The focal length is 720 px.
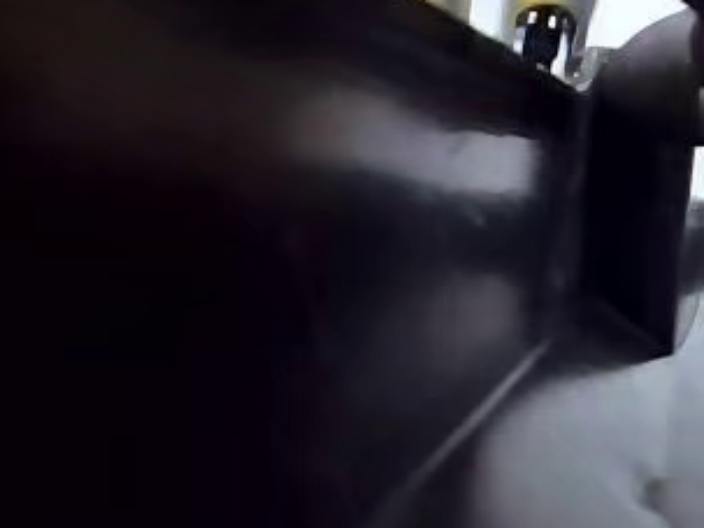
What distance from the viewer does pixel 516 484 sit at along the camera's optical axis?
10.0cm

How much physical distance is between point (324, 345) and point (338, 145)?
0.83 inches

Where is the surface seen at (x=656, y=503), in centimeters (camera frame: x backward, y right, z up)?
(-10.3, 4.2, -3.3)

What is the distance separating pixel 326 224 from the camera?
7.4cm

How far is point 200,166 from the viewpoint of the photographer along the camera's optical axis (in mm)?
62

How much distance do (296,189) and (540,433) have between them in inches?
2.38

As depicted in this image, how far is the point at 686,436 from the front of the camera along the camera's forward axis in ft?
0.386

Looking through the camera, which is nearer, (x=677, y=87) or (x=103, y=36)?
(x=103, y=36)

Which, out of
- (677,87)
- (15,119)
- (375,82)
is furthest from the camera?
(677,87)

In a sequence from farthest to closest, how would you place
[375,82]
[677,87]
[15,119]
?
[677,87]
[375,82]
[15,119]

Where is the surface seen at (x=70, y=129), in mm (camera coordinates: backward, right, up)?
(-53, -21, 10)

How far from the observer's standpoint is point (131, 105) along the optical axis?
5.7 centimetres

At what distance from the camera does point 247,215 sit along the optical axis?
6.6cm

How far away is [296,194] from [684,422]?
0.275ft

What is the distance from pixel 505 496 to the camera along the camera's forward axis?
3.87 inches

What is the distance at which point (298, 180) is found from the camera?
0.230 feet

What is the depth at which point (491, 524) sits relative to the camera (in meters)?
0.094

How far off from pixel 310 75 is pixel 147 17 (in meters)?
0.017

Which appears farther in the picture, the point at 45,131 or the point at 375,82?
the point at 375,82

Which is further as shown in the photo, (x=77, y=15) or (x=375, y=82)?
(x=375, y=82)

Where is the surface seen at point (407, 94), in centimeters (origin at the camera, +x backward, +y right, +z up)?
(-7.8, 0.6, 1.8)
